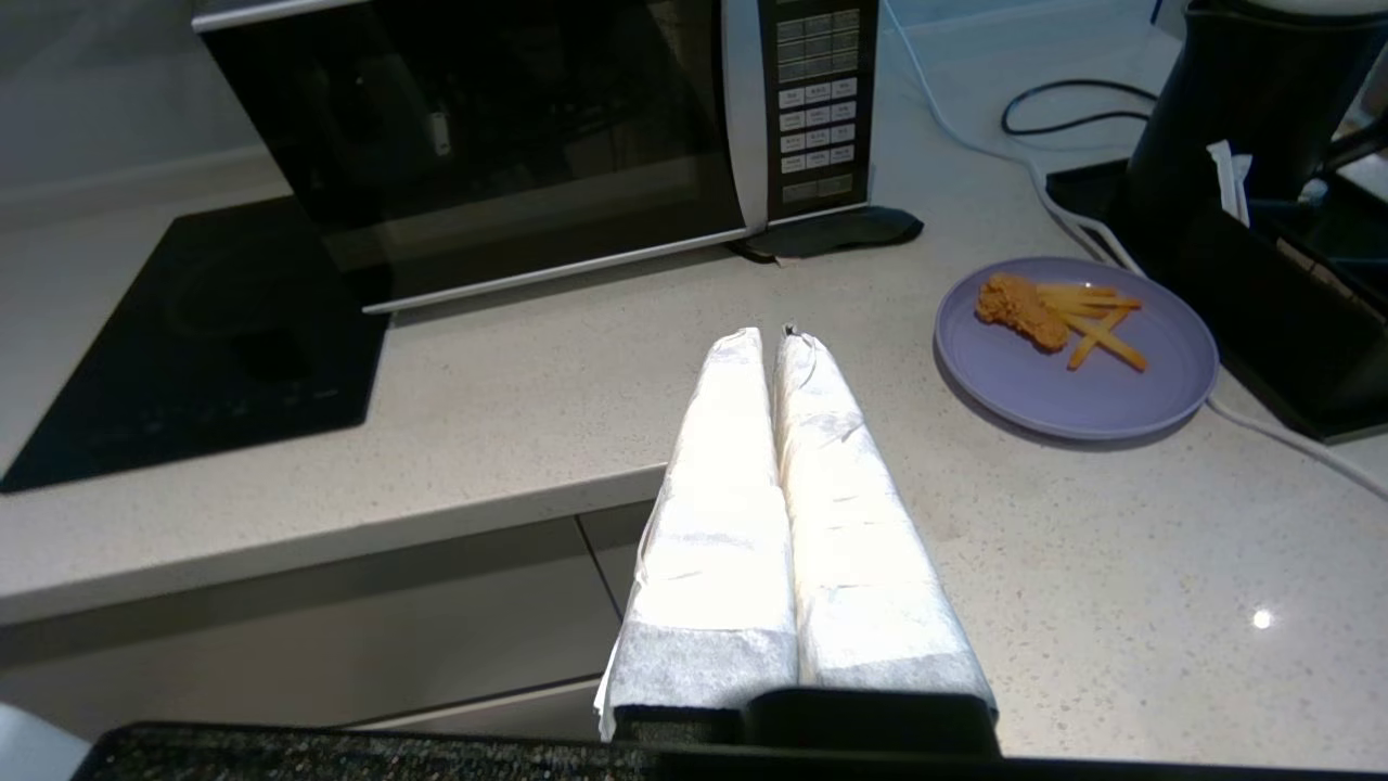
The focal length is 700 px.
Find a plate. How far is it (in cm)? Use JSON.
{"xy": [1101, 402], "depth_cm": 52.0}
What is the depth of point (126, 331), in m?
0.728
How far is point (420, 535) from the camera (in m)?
0.532
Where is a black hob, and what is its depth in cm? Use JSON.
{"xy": [229, 361], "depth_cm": 68.5}
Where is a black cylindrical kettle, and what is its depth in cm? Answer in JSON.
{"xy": [1274, 63], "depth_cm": 49.0}
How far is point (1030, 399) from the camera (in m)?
0.528
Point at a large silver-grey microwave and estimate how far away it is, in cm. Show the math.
Pixel: (517, 142)
Edge pixels: (273, 155), (869, 155)
Span in the image = 869 − 273 = 596 px
Actual span ≈ 48.6 cm
Depth = focal length × actual span ÷ span in the image = 700 × 48.6 ÷ 596 = 57.1 cm
